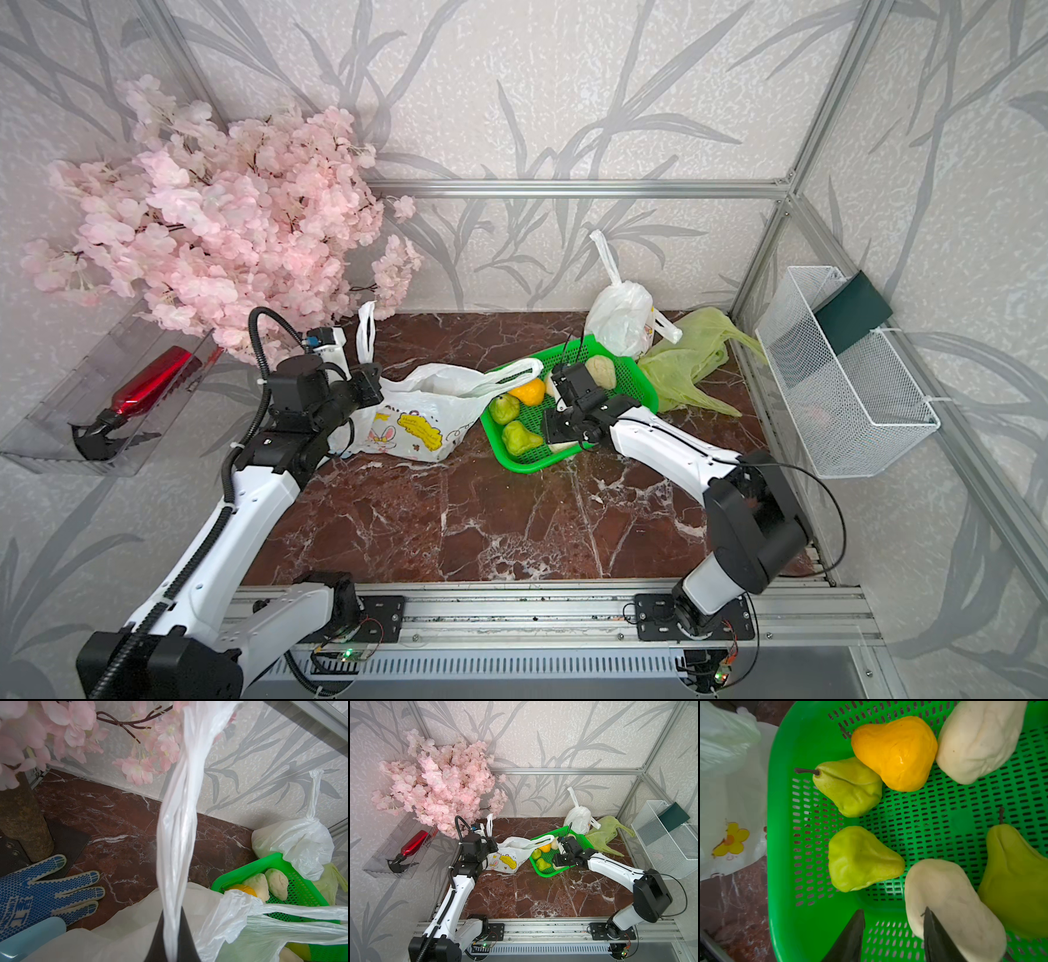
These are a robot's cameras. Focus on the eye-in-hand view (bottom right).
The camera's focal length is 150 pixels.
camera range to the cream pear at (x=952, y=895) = 11.2cm
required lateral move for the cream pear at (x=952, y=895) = right
